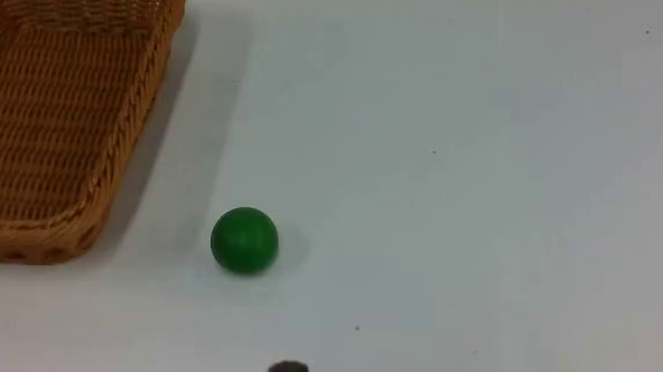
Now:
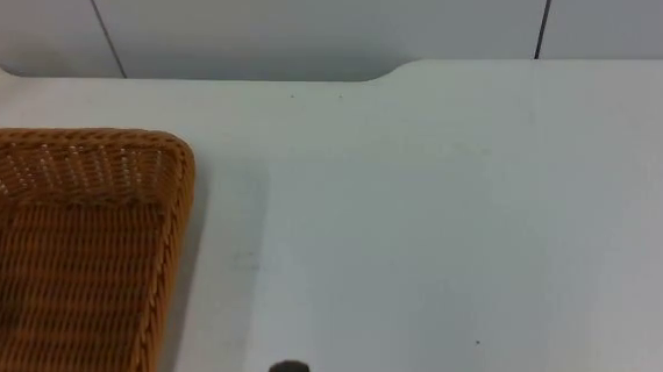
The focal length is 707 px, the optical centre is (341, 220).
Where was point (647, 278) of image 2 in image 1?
[585, 115]
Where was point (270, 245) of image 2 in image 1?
[250, 76]
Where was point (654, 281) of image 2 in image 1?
[591, 117]
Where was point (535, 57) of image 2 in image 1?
out of view
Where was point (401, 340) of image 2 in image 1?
[364, 147]
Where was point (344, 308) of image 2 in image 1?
[314, 123]
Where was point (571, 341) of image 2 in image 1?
[514, 154]
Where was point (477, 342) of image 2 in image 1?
[431, 152]
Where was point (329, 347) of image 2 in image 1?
[298, 149]
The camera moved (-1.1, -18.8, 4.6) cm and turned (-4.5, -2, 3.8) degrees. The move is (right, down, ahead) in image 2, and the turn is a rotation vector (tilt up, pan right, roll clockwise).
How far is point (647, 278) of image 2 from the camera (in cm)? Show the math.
In image 1: (585, 115)
Lens distortion: small
Corrected for the turn = (585, 115) rotated by (4.5, 2, -3.8) degrees = (607, 38)
Disparity in y = 38 - 278 = -240 px
Pixels from centre = 38 - 220 = -182 px
Depth = (focal length * move down - pixels from centre * move ahead) / disparity = (707 * (-18.8) - (-182) * 4.6) / (-240) = (-13291.6 - (-837.2)) / (-240) = -12454.4 / (-240) = 51.9 cm
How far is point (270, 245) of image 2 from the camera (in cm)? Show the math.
In image 1: (250, 76)
Lens distortion: small
Corrected for the turn = (250, 76) rotated by (4.5, 2, -3.8) degrees = (262, 24)
Disparity in y = 24 - 245 = -221 px
Pixels from centre = 24 - 220 = -196 px
Depth = (focal length * move down - pixels from centre * move ahead) / disparity = (707 * (-18.8) - (-196) * 4.6) / (-221) = (-13291.6 - (-901.6)) / (-221) = -12390 / (-221) = 56.1 cm
